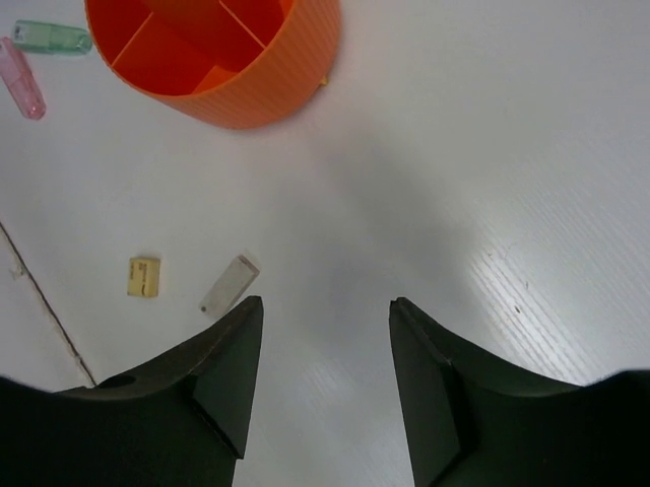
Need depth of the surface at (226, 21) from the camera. 22.7 cm.
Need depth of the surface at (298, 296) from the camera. 30.5 cm.
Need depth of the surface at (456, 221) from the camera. 27.4 cm.
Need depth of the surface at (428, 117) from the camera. 28.0 cm.
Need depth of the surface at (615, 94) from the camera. 24.7 cm.
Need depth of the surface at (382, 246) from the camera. 28.8 cm.
